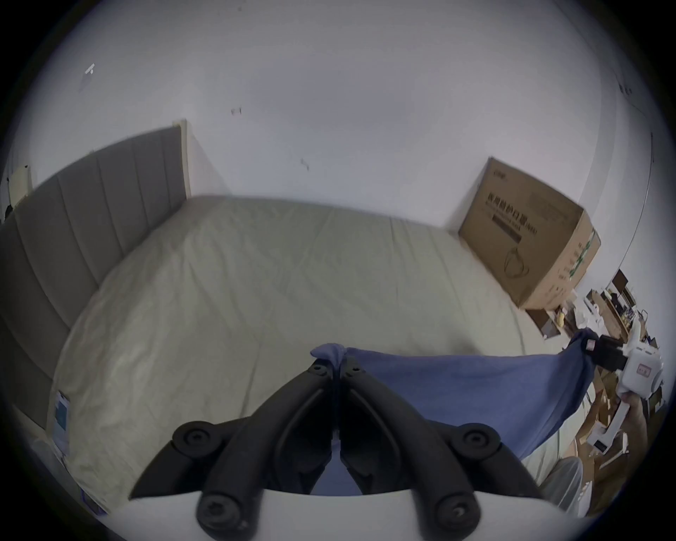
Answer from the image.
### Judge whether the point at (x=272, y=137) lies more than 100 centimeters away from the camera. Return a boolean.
false

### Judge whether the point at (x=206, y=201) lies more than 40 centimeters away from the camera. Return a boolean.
true

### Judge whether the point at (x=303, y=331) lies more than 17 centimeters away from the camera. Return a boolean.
true

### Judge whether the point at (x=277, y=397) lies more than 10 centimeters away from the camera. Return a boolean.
false

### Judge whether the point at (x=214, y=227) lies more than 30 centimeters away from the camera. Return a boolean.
true

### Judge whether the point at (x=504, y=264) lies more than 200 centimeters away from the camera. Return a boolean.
false

